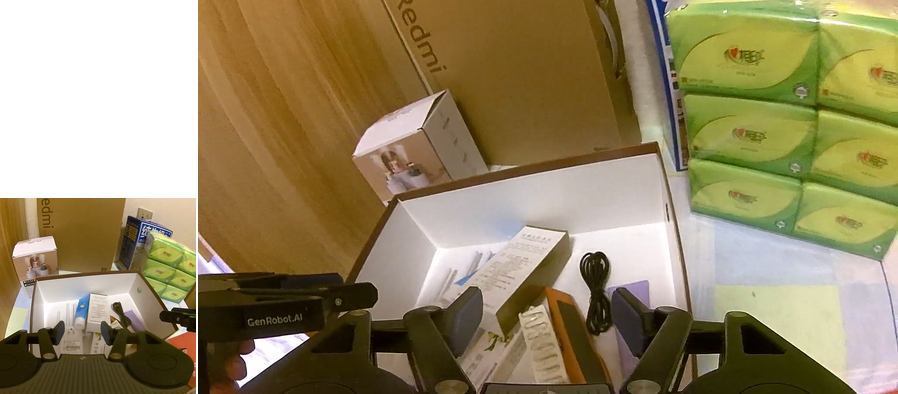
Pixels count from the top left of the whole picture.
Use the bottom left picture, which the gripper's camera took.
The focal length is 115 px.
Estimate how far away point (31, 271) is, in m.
0.311
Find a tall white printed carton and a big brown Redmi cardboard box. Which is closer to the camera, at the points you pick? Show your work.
Tall white printed carton: at (97, 312), depth ≈ 30.0 cm
Big brown Redmi cardboard box: at (86, 233), depth ≈ 37.5 cm
Depths: 30.0 < 37.5
Closer: tall white printed carton
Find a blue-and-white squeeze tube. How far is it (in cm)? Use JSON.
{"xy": [80, 312], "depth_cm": 31.9}
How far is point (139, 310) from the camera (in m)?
0.381
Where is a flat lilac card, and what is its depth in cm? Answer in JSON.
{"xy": [133, 319], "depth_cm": 34.9}
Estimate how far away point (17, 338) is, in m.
0.079
